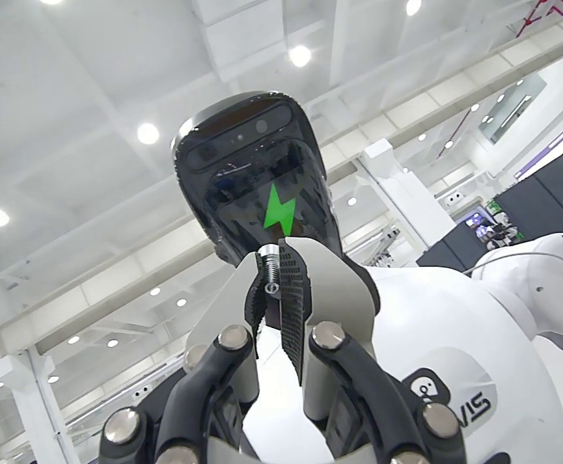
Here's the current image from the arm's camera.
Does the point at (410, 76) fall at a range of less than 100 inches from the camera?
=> no
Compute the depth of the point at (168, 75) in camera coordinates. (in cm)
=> The point at (168, 75) sits about 377.8 centimetres away.
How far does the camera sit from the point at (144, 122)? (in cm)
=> Around 399.4 centimetres.
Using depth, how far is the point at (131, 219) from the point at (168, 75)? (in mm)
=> Approximately 2149 millimetres.
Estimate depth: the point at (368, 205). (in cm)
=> Estimated at 625.7 centimetres.
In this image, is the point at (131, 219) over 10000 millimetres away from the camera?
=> no
